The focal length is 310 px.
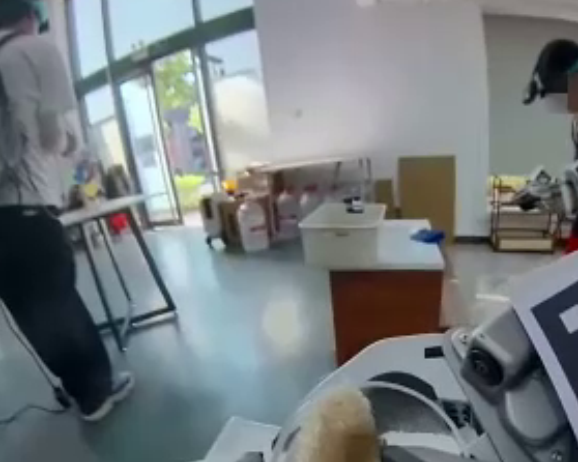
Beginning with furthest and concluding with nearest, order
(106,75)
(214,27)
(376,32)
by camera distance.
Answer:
(106,75)
(214,27)
(376,32)

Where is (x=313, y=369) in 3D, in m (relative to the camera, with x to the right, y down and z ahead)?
(0.104, 0.605, 1.272)

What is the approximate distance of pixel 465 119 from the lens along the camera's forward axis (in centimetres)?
308.7

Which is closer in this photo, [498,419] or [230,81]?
[498,419]

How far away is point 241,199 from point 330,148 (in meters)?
1.187

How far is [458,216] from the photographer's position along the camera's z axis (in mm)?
3342

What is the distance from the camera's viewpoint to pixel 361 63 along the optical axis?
128.92 inches

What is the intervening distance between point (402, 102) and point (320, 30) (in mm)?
1209

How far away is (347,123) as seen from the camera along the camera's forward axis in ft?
11.463

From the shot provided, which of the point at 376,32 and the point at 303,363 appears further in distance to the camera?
the point at 376,32

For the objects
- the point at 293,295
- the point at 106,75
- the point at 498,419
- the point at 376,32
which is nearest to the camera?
the point at 498,419

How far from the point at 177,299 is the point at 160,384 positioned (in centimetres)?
95.6

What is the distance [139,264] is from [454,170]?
3.489 meters

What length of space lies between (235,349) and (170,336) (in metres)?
0.449

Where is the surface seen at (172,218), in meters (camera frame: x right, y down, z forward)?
(-1.844, -0.230, 4.953)

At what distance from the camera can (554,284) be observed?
99 mm

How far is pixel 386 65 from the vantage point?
3.205 metres

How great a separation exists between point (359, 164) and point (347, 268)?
2367 mm

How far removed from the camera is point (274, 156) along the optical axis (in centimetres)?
386.0

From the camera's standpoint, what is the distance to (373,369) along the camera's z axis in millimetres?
151

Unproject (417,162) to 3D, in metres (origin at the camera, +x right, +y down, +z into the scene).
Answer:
(1.396, -0.792, 3.329)

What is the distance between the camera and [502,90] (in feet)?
9.701

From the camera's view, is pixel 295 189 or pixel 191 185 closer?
pixel 295 189
